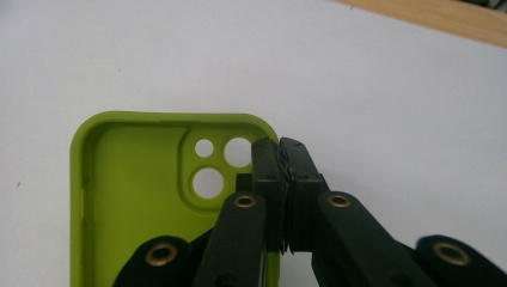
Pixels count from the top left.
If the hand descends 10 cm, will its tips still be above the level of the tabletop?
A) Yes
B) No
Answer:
B
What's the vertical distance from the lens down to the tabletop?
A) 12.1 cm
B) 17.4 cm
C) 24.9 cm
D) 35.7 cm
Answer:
B
